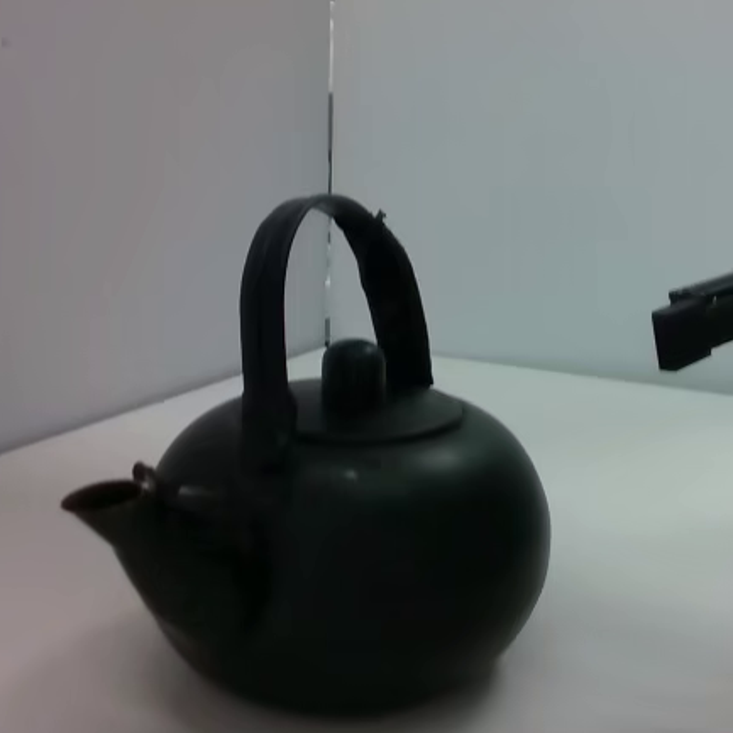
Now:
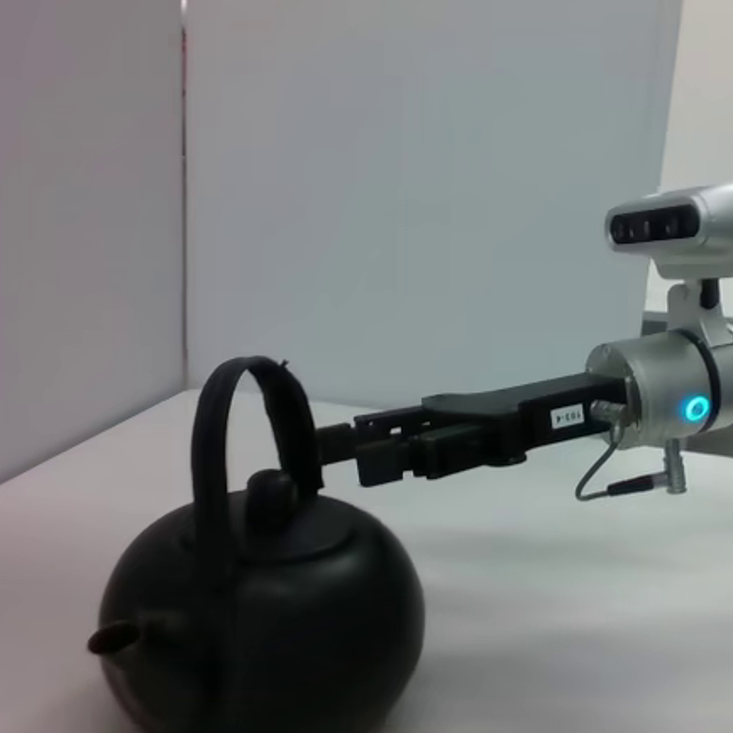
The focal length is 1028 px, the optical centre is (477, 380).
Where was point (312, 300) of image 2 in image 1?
[460, 252]
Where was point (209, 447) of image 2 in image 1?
[262, 279]
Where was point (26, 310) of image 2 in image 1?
[144, 237]
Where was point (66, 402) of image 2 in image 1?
[190, 346]
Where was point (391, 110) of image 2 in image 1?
[549, 30]
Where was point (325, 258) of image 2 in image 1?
[475, 203]
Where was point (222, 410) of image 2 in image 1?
[282, 246]
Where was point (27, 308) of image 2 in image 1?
[146, 235]
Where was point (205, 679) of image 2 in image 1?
[248, 582]
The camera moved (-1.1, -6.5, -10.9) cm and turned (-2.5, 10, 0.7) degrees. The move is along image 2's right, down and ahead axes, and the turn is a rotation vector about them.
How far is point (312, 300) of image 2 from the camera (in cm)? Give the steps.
Same point in image 1: (460, 252)
Lens distortion: small
Without the rotation = (460, 252) rotated by (2.5, -10, -0.7) degrees = (276, 205)
Shift in y = 205 − 300 = -95 px
Pixels from centre = 205 − 380 = -175 px
Depth = (focal length × move down − pixels from centre × move ahead) / shift = (1028 × (-6.5) − (-175) × (-10.9)) / (-95) = (-6682 − 1907.5) / (-95) = -8589.5 / (-95) = 90.4 cm
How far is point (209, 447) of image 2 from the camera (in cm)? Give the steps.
Same point in image 1: (262, 279)
Lens distortion: small
Without the rotation = (262, 279) rotated by (2.5, -10, -0.7) degrees = (62, 231)
Shift in y = 231 − 447 = -216 px
Pixels from centre = 231 − 380 = -149 px
Depth = (focal length × move down − pixels from centre × move ahead) / shift = (1028 × (-6.5) − (-149) × (-10.9)) / (-216) = (-6682 − 1624.1) / (-216) = -8306.1 / (-216) = 38.5 cm
